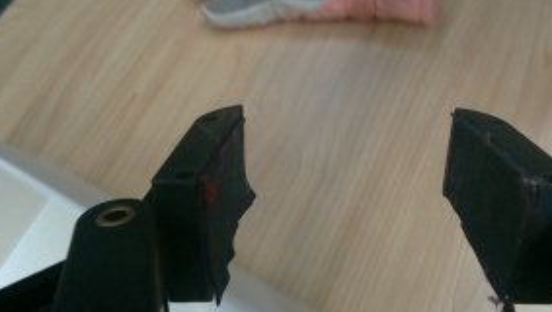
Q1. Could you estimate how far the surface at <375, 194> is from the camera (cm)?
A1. Roughly 28.0cm from the viewpoint.

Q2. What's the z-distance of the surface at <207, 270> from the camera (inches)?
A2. It's 3.1in away.

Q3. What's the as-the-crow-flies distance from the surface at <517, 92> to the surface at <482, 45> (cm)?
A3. My estimate is 4.4cm.

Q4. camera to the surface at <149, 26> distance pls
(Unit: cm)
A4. 37.6cm or so.

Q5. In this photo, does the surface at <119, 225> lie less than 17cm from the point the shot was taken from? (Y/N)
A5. Y

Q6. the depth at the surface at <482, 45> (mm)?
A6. It's about 298mm away.

